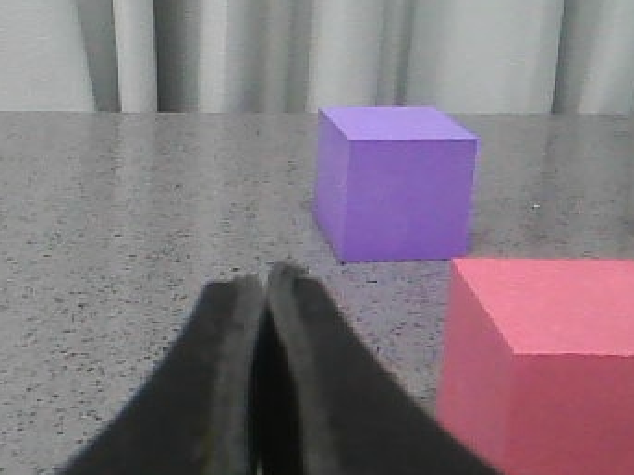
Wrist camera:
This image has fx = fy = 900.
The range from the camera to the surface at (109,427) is eight centimetres.
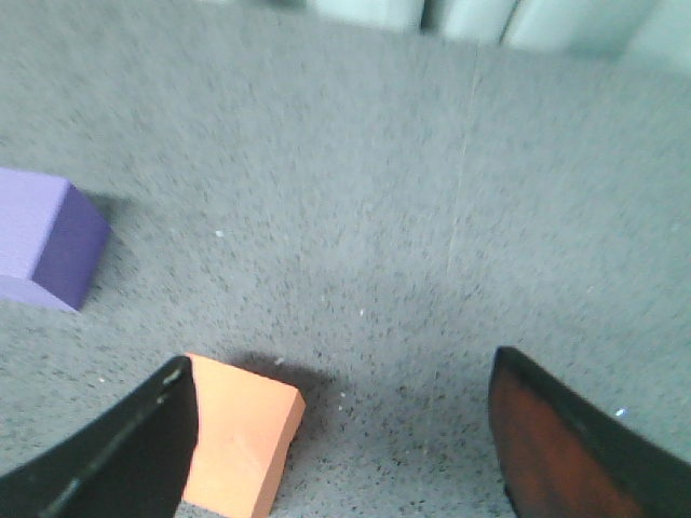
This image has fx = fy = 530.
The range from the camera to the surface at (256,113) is thirty-nine centimetres.
